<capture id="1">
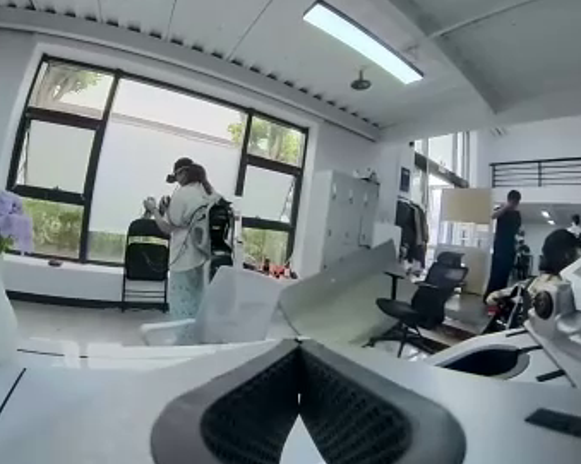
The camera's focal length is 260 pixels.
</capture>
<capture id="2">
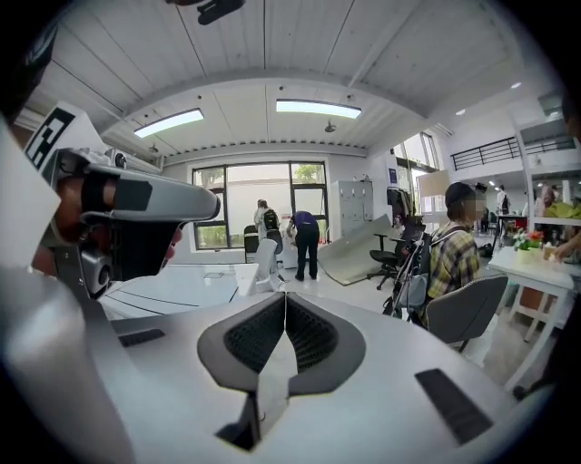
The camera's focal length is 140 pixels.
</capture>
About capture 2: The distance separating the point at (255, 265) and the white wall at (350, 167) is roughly 3.58 m.
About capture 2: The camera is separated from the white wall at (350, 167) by 3.29 m.
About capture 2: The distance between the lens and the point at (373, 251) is 2.04 m.
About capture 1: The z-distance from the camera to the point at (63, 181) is 2.21 m.
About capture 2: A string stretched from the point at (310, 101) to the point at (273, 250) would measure 1.83 m.
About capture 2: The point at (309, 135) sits 2.70 m from the camera.
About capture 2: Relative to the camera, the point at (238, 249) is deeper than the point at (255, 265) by 2.38 m.
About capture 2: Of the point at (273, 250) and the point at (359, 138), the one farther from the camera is the point at (359, 138).
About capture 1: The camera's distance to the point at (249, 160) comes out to 3.30 m.
